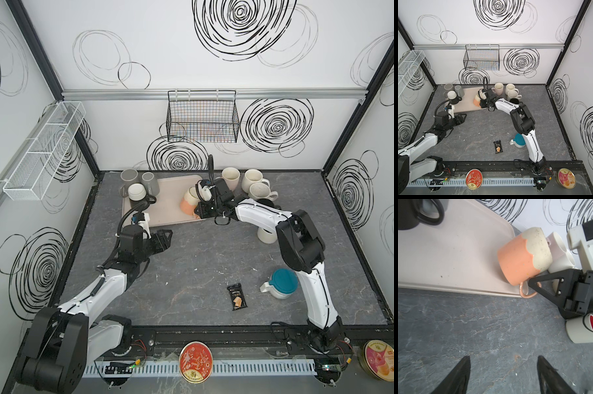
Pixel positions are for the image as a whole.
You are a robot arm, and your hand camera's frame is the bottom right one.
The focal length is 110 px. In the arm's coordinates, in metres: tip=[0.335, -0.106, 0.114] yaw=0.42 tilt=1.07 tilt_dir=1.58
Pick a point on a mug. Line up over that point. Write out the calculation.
Mug: at (519, 258)
Spot straight below the gripper: (461, 359)
Offset right in the picture: about 0.053 m
Offset up in the picture: about 0.159 m
Picture right, in the arm's axes = (cos(yaw), sin(yaw)) = (cos(0.42), sin(0.42)) = (0.913, 0.408)
Picture up, in the arm's axes = (-sin(yaw), cos(yaw)) = (-0.408, 0.913)
Move = offset right * picture right + offset up * picture up = 0.053 * (0.913, 0.408) + 0.159 * (-0.408, 0.913) = (-0.016, 0.167) m
Target = tip + move = (0.335, -0.106) + (-0.016, 0.167) = (0.319, 0.061) m
Length of the move = sqrt((-0.016)^2 + 0.167^2) = 0.168 m
Lined up already (within 0.02 m)? 0.168 >= 0.02, so no
